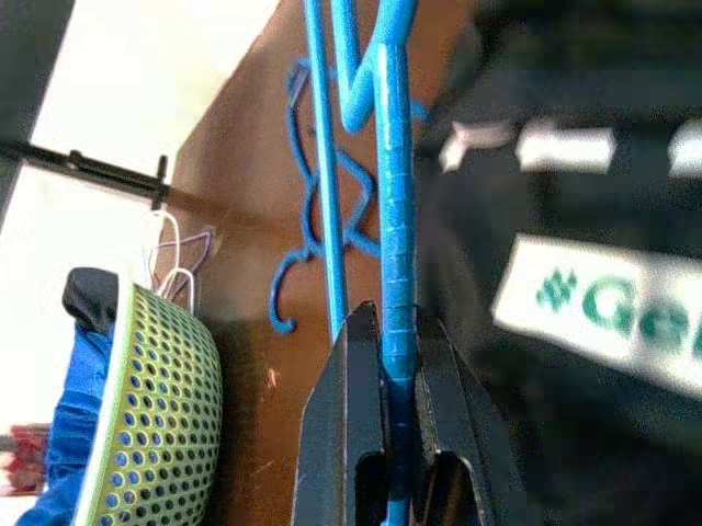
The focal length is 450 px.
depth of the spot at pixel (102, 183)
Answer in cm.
Its depth is about 99.5 cm.
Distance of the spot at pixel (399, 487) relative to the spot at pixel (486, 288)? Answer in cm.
Around 9.5 cm.
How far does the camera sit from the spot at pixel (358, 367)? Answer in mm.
That's 80 mm.
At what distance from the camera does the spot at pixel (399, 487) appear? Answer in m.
It's 0.078 m away.
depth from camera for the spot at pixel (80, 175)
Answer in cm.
Looks like 95.6 cm.
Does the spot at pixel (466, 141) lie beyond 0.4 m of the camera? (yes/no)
no
